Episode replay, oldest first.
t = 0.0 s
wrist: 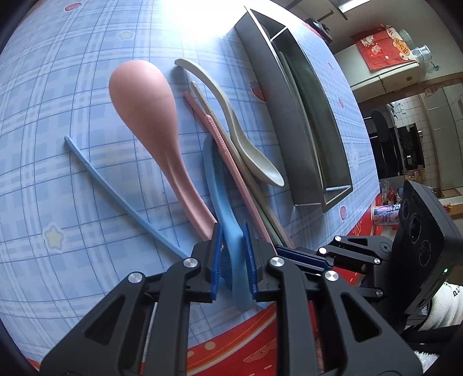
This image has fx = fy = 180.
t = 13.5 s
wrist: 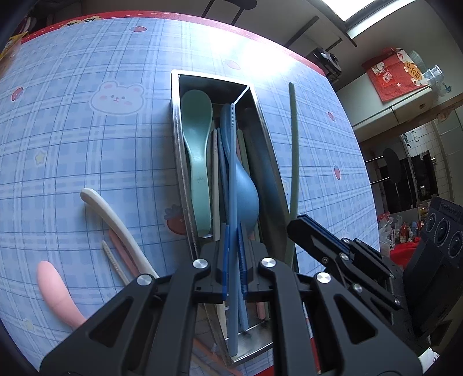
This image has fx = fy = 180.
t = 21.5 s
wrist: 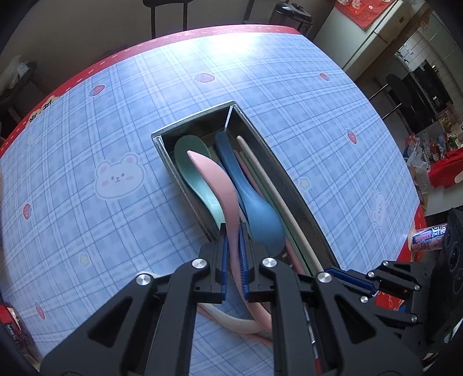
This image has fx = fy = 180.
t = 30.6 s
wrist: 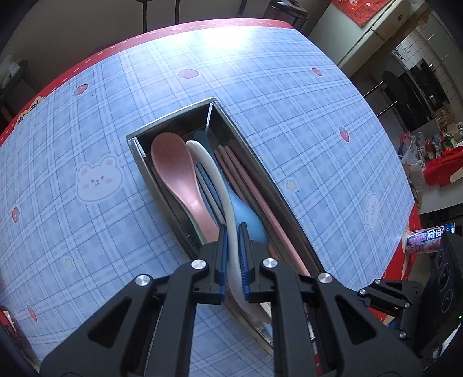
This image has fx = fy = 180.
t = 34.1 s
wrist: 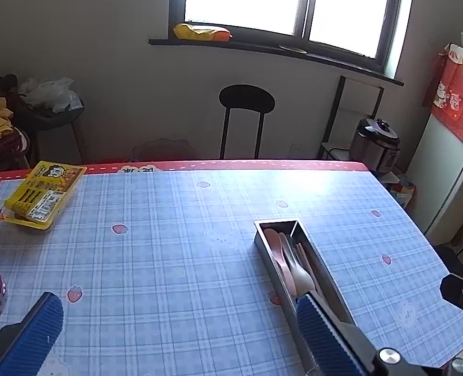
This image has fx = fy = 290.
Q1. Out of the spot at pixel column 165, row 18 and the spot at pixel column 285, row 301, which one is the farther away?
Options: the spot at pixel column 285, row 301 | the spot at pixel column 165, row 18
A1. the spot at pixel column 165, row 18

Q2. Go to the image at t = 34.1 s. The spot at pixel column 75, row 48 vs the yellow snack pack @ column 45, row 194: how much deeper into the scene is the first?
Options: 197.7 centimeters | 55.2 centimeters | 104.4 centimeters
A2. 55.2 centimeters

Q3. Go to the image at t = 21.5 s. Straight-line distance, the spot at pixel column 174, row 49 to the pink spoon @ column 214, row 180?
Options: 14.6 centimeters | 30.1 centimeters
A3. 30.1 centimeters

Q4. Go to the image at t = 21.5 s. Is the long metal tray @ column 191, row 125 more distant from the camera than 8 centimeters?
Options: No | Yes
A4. Yes

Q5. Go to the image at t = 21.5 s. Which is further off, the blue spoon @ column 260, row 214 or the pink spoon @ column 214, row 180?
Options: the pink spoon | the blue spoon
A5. the blue spoon

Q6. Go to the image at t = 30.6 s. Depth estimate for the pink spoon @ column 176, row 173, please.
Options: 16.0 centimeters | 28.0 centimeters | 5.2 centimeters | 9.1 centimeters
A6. 16.0 centimeters

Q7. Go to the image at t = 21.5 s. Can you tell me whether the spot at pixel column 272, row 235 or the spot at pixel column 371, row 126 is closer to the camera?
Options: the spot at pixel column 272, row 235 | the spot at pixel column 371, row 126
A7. the spot at pixel column 272, row 235

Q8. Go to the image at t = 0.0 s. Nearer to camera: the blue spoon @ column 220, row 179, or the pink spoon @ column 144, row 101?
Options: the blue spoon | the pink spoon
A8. the pink spoon

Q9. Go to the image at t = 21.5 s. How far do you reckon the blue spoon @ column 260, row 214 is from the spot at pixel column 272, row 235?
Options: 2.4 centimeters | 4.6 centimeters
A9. 2.4 centimeters

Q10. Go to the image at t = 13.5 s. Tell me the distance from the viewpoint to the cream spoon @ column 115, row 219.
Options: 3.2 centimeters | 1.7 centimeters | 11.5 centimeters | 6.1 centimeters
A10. 11.5 centimeters

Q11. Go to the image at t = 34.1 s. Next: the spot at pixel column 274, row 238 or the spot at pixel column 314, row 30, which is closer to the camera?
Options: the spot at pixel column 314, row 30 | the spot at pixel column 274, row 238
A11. the spot at pixel column 274, row 238

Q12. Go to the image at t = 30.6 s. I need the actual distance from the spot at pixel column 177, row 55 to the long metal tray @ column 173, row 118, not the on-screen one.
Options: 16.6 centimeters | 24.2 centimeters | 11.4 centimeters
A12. 16.6 centimeters

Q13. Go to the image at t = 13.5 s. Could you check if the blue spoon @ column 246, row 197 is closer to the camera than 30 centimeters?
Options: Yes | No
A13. Yes

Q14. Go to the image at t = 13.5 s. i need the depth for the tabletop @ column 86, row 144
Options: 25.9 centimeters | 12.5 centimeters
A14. 12.5 centimeters

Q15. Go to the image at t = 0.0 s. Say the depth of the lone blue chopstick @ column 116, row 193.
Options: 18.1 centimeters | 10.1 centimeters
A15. 10.1 centimeters

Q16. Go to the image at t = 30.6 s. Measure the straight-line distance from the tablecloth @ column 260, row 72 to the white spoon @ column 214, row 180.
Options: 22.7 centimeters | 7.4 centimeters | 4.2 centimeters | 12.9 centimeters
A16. 22.7 centimeters

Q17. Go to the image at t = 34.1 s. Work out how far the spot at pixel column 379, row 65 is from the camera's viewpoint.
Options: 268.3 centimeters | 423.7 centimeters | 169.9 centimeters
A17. 169.9 centimeters

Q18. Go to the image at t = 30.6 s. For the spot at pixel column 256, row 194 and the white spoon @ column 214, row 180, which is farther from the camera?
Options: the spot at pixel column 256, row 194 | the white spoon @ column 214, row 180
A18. the spot at pixel column 256, row 194

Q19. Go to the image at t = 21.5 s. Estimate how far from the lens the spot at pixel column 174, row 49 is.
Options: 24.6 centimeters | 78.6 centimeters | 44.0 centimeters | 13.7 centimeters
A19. 24.6 centimeters

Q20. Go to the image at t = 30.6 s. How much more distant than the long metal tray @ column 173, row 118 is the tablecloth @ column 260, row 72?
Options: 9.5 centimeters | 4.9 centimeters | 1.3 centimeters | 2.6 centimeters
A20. 9.5 centimeters

